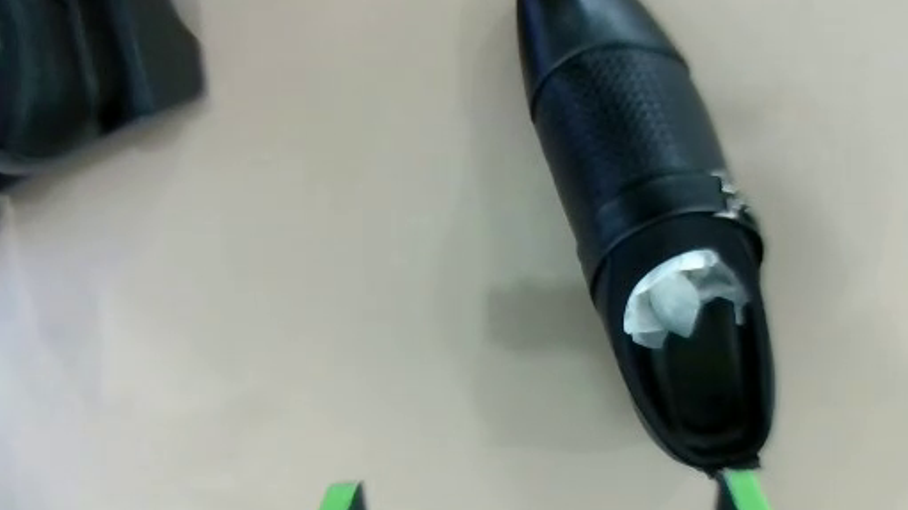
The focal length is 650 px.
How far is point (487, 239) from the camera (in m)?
0.357
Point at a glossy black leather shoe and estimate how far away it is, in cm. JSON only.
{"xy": [669, 242], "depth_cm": 25.9}
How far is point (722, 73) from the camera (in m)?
0.328
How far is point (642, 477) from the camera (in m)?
0.375
